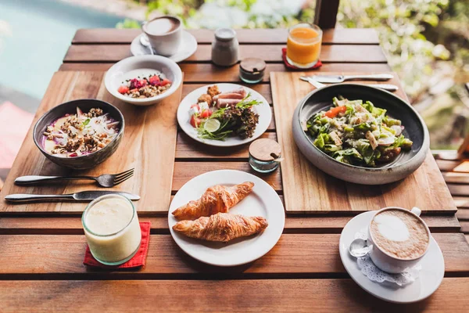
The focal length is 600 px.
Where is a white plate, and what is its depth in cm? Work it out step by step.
Pixel: (246, 207)
Edges: (168, 220), (284, 218)
Size in the image = √((284 − 168)² + (220 − 218)²) = 116 px
True size ≈ 18.7 cm
Distance = focal length × true size / size in the image = 600 × 18.7 / 116 = 96.7 cm
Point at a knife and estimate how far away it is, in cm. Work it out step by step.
Pixel: (66, 196)
Edges: (5, 198), (139, 196)
Size in the image = √((139 − 5)² + (198 − 196)²) = 134 px
True size ≈ 22.6 cm
Distance = focal length × true size / size in the image = 600 × 22.6 / 134 = 101.2 cm
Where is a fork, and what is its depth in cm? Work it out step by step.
Pixel: (99, 179)
Edges: (15, 179), (132, 174)
Size in the image = √((132 − 15)² + (179 − 174)²) = 117 px
True size ≈ 20.4 cm
Distance = focal length × true size / size in the image = 600 × 20.4 / 117 = 104.6 cm
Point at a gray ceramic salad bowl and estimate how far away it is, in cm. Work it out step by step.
Pixel: (359, 171)
Edges: (294, 116), (427, 151)
Size in the image = √((427 − 294)² + (151 − 116)²) = 138 px
True size ≈ 24.9 cm
Distance = focal length × true size / size in the image = 600 × 24.9 / 138 = 108.3 cm
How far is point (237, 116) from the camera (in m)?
1.11
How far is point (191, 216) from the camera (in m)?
0.97
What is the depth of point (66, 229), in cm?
97.4
